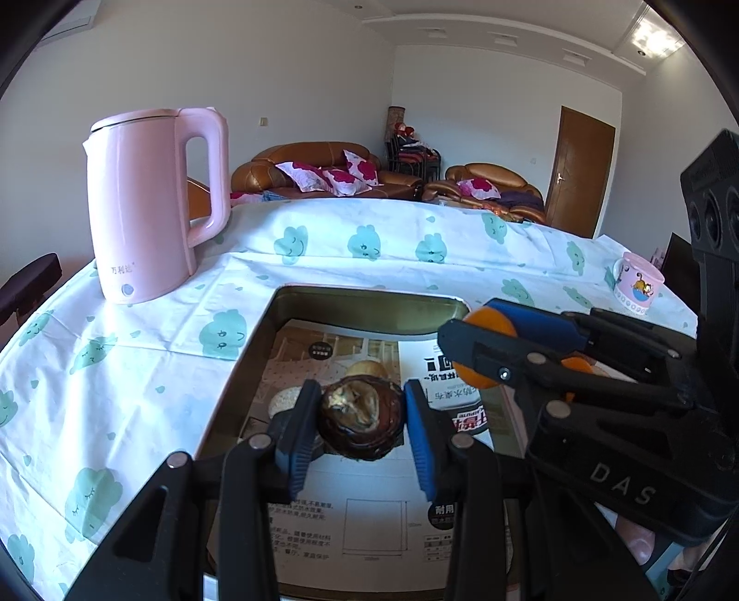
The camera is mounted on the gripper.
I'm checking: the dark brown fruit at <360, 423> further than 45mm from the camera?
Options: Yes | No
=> Yes
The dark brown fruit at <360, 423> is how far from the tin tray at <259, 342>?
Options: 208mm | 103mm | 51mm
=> 103mm
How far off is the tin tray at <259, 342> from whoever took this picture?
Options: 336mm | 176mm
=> 176mm
